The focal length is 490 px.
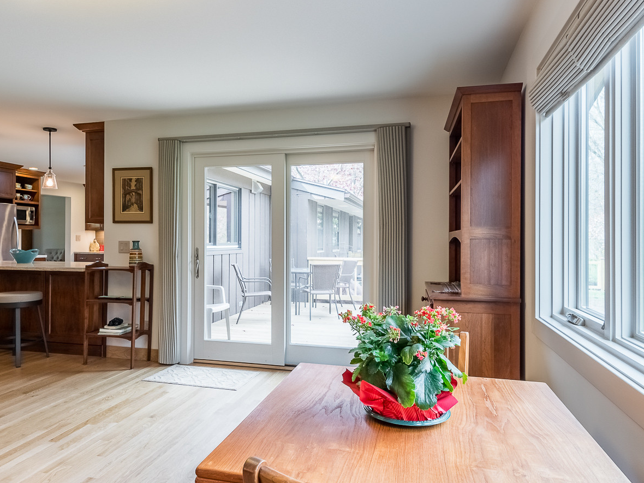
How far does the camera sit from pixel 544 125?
2512 mm

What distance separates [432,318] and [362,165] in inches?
128

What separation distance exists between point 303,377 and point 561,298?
1439 mm

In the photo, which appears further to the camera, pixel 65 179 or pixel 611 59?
pixel 65 179

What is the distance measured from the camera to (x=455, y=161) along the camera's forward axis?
371cm

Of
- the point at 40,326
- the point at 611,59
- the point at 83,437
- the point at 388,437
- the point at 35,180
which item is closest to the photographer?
the point at 388,437

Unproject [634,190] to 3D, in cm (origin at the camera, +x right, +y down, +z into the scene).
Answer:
(99, -16, 162)

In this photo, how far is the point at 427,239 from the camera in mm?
4176

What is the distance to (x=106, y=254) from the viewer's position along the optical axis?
16.1 feet

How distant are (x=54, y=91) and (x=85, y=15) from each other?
156 cm

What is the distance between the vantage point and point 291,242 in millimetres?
4542

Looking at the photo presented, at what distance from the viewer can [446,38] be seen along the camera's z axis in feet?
9.95

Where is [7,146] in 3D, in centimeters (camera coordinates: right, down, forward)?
(-408, -123, 607)

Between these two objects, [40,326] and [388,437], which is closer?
[388,437]

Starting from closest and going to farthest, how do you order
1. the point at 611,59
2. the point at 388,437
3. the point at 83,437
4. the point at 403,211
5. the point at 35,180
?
the point at 388,437
the point at 611,59
the point at 83,437
the point at 403,211
the point at 35,180

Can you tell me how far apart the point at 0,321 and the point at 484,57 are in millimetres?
5376

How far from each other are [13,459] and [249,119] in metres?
3.25

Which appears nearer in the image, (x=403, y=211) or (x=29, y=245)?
(x=403, y=211)

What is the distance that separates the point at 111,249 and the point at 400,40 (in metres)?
3.49

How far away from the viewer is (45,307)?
5.00 metres

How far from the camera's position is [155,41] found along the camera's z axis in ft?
9.69

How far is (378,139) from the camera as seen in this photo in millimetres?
4196

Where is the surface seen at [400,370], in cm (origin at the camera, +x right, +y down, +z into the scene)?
(20, 33, 125)
